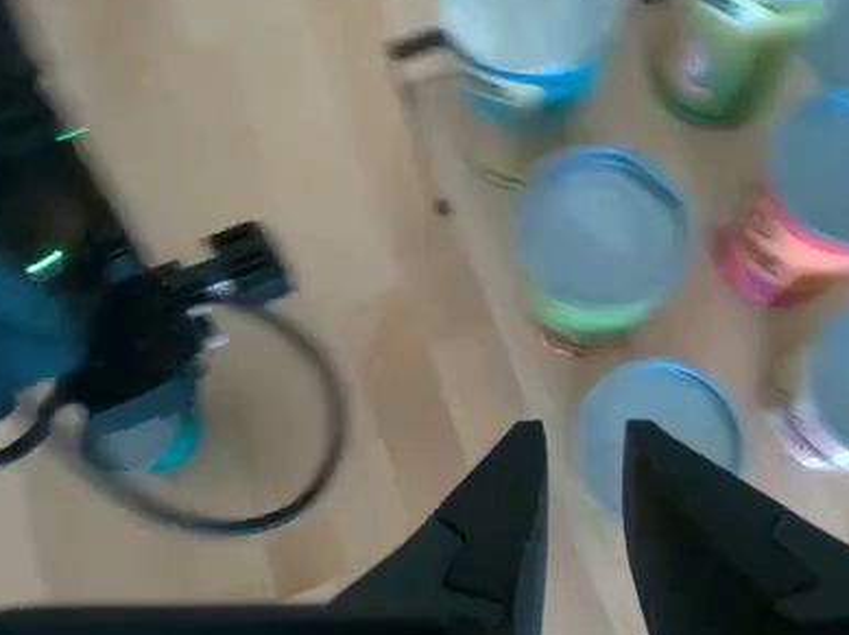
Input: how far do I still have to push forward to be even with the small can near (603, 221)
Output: around 16.6 cm
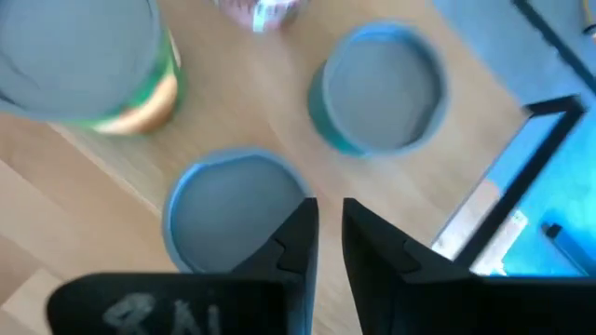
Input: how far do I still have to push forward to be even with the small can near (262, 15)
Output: around 7.2 cm
